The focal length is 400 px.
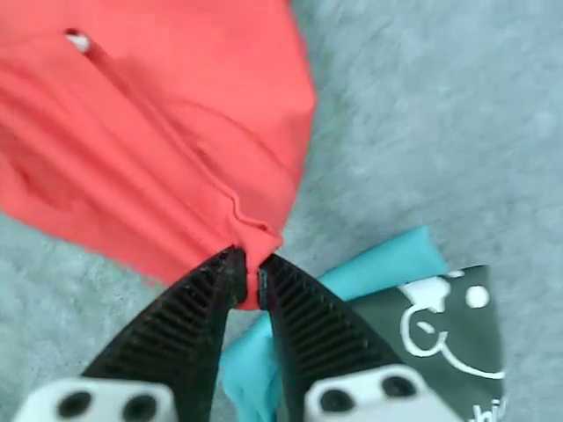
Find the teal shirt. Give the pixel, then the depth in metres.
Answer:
(352,282), 0.230 metres

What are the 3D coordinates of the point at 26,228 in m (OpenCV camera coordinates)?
(-0.136, 0.012, 0.218)

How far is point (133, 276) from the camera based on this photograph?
0.237 metres

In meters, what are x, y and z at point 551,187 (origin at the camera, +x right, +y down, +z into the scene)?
(0.181, -0.012, 0.264)

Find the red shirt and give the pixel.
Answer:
(158, 149)

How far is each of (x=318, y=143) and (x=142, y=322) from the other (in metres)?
0.158

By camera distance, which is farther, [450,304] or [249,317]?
[249,317]

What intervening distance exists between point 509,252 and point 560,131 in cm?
8.5

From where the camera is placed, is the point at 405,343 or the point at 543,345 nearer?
the point at 405,343

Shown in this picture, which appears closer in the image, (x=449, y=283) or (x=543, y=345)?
(x=449, y=283)

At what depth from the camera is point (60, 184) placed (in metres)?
0.185

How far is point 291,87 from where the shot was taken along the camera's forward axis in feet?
0.611

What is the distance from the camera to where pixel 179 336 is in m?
0.094

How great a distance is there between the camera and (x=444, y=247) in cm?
26.6

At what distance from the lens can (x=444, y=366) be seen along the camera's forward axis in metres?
0.223

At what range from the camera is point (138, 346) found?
0.090 m

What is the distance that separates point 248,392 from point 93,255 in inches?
4.56

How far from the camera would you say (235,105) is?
0.610 ft

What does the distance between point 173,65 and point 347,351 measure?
149mm
